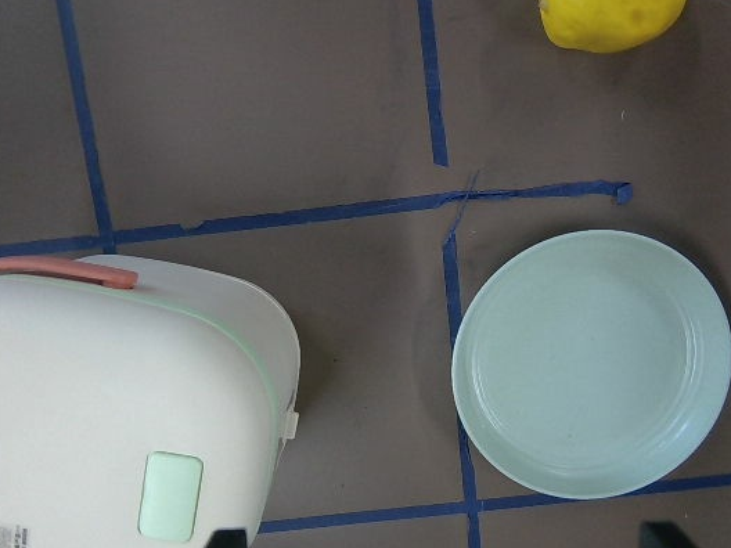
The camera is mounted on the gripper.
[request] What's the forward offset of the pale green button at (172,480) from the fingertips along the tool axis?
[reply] around 13.5cm
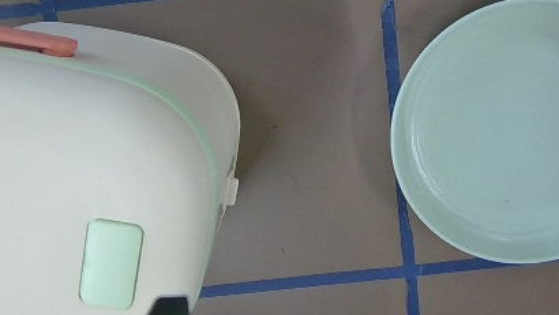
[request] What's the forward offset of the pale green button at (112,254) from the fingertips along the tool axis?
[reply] around 13.2cm
